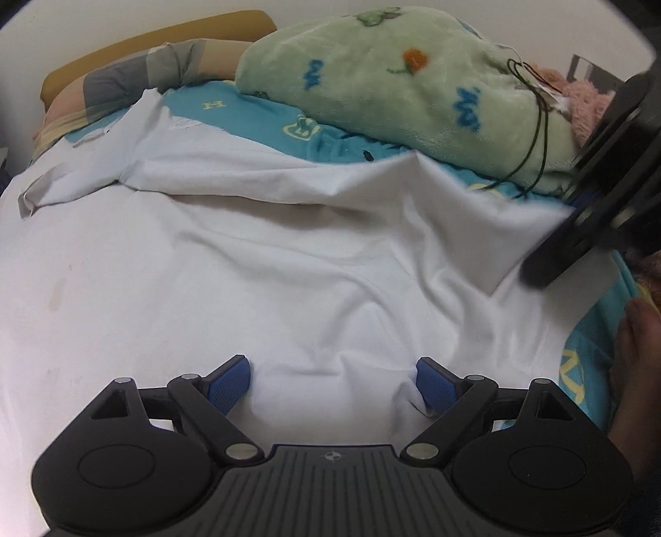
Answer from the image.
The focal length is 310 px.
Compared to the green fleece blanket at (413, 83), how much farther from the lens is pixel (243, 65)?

About 8.4 centimetres.

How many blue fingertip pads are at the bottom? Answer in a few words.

Two blue pads

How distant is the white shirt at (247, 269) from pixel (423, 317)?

About 11.1 centimetres.

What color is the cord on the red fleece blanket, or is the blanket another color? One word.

Green

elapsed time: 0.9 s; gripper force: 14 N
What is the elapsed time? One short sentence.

The elapsed time is 0.9 s.

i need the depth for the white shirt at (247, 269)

About 19.0 centimetres.

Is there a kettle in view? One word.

No

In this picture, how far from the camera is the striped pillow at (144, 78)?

About 46.9 centimetres.

